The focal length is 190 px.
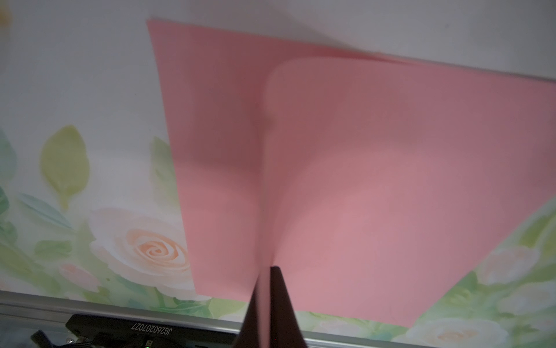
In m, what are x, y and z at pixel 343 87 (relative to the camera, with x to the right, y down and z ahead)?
(0.029, -0.030, 0.078)

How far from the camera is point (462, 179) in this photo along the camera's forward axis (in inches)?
3.63

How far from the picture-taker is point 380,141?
0.09m

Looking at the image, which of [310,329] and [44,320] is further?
[44,320]

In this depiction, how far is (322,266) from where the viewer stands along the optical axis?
0.443 ft

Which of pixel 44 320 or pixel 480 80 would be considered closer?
pixel 480 80

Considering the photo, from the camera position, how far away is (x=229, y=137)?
92 millimetres

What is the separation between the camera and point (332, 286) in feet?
0.48

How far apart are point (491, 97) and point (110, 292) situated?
0.987ft

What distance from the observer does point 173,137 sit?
95 millimetres

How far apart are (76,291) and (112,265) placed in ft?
0.27

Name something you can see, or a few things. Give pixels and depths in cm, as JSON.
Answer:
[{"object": "pink sheet", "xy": [376, 180], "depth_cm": 9.8}]

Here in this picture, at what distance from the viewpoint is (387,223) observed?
111 millimetres

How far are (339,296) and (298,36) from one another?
0.17 metres

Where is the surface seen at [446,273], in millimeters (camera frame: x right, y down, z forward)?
(116, 65, 129)

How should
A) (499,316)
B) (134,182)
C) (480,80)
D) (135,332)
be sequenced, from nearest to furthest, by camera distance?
(480,80)
(134,182)
(499,316)
(135,332)

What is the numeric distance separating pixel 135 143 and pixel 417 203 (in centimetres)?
15.0

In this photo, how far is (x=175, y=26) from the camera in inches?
2.85
